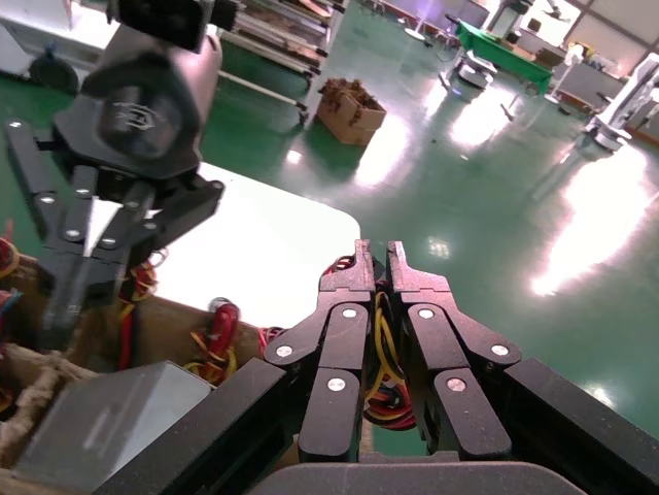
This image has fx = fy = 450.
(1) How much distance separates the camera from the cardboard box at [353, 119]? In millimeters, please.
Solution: about 2937 mm
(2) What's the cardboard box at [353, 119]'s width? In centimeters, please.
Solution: about 46.6 cm
